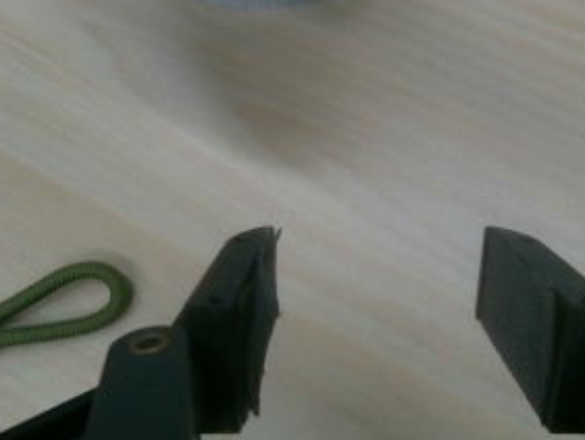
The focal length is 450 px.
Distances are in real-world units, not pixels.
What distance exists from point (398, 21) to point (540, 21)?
5.9 centimetres

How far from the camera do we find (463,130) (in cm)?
17.8

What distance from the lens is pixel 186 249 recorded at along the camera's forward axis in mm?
189

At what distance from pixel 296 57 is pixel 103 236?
11.1 centimetres

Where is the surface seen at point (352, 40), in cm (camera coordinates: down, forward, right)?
(-7.6, 19.3, 2.6)

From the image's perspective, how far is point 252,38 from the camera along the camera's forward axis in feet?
0.659

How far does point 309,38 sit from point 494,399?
0.163m

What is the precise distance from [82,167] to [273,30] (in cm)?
10.2

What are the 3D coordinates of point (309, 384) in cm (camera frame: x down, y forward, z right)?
(6.3, 17.1, 0.7)

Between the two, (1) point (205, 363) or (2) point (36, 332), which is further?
(2) point (36, 332)

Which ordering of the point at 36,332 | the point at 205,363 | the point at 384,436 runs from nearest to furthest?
the point at 205,363
the point at 384,436
the point at 36,332

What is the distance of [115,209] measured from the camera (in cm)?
19.8

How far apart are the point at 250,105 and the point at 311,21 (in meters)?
0.045

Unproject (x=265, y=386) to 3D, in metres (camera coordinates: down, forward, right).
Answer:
(0.064, 0.174, -0.010)

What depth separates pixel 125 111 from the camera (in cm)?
20.5

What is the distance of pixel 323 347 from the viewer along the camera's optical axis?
172mm

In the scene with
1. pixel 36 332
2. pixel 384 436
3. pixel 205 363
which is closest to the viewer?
pixel 205 363

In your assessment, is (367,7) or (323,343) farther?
(367,7)

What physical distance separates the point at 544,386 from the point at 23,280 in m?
0.200

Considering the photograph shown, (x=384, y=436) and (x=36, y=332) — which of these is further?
(x=36, y=332)

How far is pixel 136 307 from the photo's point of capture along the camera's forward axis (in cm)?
18.8

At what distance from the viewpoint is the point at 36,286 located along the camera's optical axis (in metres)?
0.187

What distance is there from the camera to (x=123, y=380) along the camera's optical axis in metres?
0.061
